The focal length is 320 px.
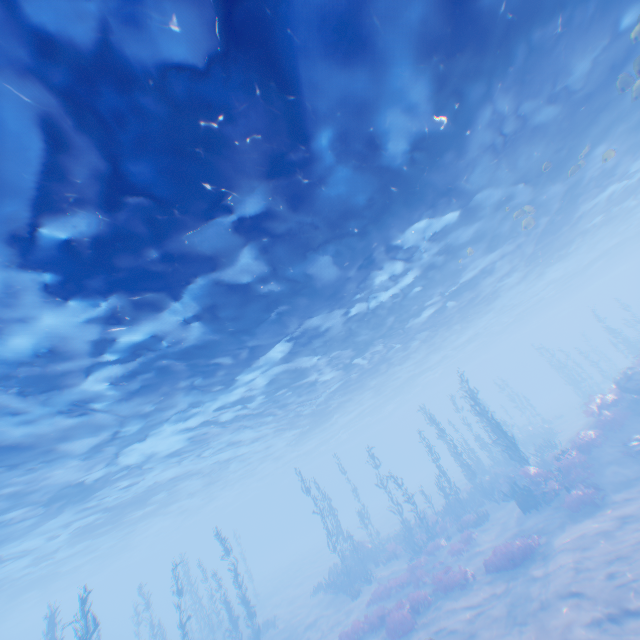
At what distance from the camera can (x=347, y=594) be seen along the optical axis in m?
21.4

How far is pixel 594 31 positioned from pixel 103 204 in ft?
42.5

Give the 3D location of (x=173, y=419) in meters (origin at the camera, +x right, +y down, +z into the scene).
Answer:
(-7.43, 5.05, 16.23)

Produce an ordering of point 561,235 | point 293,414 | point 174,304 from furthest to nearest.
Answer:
1. point 293,414
2. point 561,235
3. point 174,304

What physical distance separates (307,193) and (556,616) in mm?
14674

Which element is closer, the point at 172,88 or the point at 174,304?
the point at 172,88

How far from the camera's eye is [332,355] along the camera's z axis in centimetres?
2017

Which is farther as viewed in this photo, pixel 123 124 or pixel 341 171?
pixel 341 171

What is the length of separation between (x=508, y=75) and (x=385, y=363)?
23.6 m

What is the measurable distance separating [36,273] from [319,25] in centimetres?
717

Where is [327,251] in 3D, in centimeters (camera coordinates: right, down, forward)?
(25, -232, 1084)

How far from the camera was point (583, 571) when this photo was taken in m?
10.8

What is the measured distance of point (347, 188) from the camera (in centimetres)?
888

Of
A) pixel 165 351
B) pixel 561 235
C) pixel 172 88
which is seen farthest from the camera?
pixel 561 235

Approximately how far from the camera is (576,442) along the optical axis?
18219 mm

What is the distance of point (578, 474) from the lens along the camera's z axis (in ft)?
53.6

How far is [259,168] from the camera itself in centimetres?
707

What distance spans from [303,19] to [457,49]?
388 centimetres

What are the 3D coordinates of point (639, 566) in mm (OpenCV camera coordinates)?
(9641, 7438, 9656)

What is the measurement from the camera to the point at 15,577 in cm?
2783

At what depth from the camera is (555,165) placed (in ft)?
45.1

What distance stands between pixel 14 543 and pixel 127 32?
29060 millimetres

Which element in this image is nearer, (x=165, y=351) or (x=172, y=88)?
(x=172, y=88)
